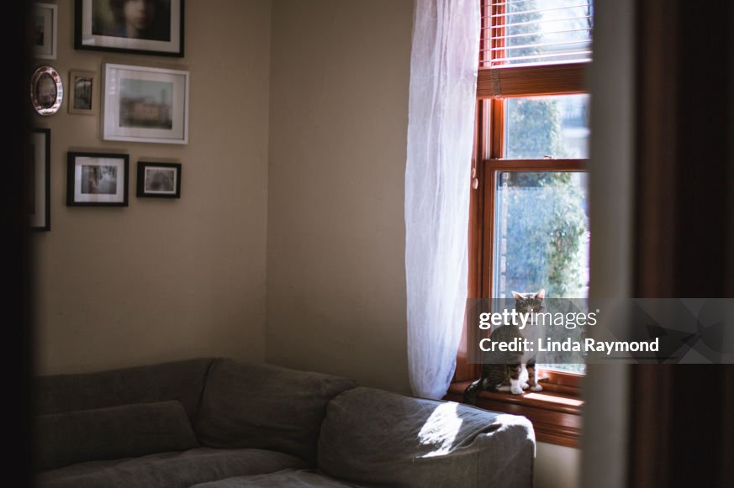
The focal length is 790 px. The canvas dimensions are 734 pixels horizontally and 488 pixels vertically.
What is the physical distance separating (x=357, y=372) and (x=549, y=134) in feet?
4.96

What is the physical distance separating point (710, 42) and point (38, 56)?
3758 mm

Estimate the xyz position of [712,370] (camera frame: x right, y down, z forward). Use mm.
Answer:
(229, 84, 521)

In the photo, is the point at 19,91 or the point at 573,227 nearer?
the point at 19,91

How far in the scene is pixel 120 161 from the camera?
13.0 feet

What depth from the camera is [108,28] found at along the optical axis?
3.93 m

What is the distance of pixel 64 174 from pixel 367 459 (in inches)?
78.3

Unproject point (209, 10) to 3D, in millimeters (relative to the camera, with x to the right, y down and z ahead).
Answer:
(-848, -1262, 4273)

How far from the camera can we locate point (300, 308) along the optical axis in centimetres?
429

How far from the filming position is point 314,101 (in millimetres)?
4209

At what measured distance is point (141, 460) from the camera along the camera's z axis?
135 inches

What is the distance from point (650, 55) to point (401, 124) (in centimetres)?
323

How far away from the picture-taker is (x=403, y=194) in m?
3.73

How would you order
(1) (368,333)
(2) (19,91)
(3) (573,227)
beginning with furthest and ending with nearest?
(1) (368,333), (3) (573,227), (2) (19,91)

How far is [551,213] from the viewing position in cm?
329

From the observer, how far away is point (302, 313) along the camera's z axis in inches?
168

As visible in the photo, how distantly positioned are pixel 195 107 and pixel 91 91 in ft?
1.81

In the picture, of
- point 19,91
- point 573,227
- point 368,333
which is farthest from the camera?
point 368,333

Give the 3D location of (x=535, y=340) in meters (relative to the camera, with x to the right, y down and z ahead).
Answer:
(0.72, 0.41, 3.36)

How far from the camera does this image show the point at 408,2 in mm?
3688

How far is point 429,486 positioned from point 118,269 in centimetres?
201

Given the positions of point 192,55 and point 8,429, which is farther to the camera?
point 192,55

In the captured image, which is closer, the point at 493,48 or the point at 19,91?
the point at 19,91
